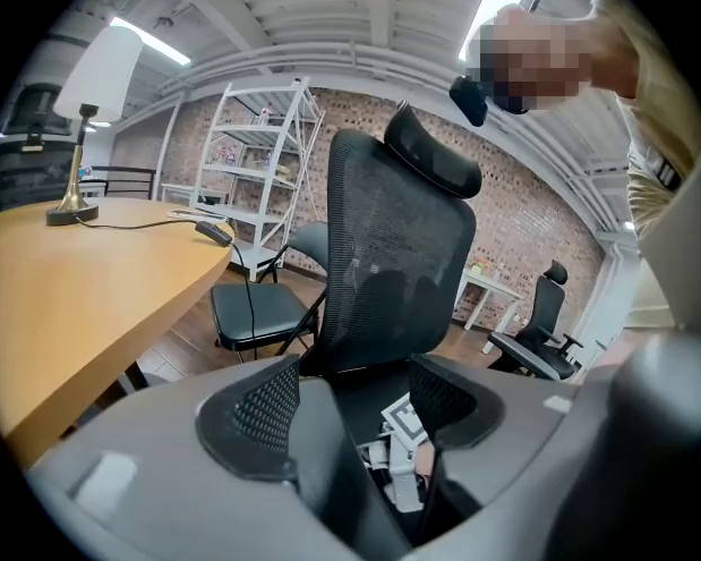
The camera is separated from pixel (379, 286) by 33.8 cm.
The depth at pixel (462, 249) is 43.5 cm.
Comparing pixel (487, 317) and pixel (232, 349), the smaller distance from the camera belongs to pixel (232, 349).
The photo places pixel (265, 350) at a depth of 91.8 cm.
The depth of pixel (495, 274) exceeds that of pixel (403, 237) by 119.6 cm.
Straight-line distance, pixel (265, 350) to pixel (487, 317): 265.6 cm.
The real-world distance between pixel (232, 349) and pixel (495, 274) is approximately 225.5 cm.
